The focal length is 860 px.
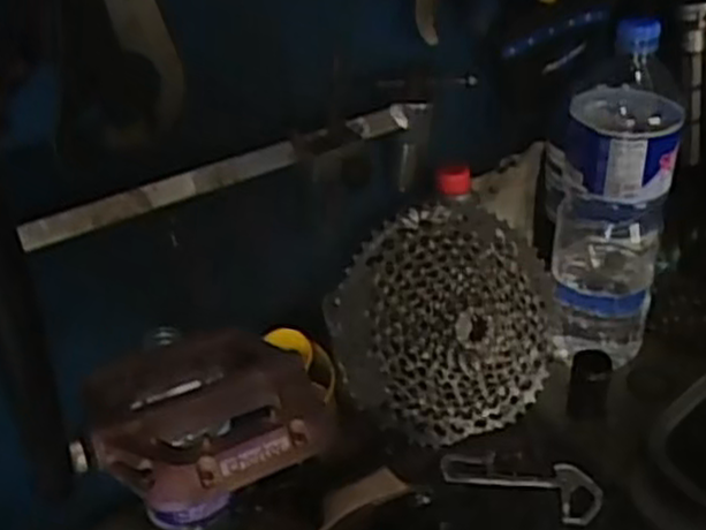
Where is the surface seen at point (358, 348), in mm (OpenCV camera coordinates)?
(5, 67, 689)

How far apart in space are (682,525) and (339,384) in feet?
0.911

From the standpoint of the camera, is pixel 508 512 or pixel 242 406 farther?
pixel 508 512

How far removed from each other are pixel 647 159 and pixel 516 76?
0.147 meters

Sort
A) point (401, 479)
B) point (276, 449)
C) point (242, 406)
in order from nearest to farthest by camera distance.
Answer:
point (276, 449)
point (242, 406)
point (401, 479)

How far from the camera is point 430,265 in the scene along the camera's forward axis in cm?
69.9

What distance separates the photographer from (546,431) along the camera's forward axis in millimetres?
723

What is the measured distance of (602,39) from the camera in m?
0.779

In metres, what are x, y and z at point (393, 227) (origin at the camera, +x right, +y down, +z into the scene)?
(0.033, -0.030, 0.702)

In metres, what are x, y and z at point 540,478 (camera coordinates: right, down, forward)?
(0.148, 0.169, 0.678)

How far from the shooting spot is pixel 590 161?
2.195ft

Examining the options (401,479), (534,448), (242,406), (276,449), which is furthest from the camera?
(534,448)

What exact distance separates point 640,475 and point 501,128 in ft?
1.048

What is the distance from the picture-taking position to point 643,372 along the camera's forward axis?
2.535 ft

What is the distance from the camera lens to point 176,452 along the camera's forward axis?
343mm

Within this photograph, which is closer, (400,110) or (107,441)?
(107,441)

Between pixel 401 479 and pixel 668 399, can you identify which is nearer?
pixel 401 479

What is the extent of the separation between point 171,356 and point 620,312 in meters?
0.512

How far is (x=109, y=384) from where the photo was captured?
1.322ft

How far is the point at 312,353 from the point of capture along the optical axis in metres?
0.672

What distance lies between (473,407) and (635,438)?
0.446 ft

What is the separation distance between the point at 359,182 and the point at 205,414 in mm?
291

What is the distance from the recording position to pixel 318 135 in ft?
2.085
